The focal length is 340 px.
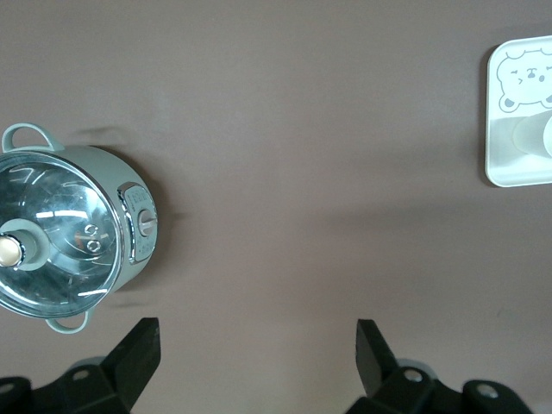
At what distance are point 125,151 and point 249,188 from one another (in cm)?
22.0

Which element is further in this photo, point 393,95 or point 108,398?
point 393,95

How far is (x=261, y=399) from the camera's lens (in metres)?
0.649

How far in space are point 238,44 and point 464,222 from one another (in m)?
0.473

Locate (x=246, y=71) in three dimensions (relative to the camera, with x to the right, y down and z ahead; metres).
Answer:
(-0.052, -0.222, 0.530)

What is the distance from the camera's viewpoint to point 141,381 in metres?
0.131

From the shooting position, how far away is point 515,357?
0.606 metres

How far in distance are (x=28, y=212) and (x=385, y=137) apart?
565mm

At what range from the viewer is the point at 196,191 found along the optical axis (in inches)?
22.53

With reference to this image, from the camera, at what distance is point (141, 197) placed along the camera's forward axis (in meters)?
0.503

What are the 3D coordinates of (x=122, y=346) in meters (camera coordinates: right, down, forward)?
(-0.058, 0.050, 0.123)

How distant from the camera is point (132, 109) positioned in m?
0.549

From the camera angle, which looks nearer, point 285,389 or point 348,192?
point 348,192

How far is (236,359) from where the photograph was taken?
633mm

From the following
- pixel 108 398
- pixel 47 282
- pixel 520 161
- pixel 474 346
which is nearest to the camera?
pixel 108 398

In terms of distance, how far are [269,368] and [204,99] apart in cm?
50.1

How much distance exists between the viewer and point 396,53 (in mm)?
515
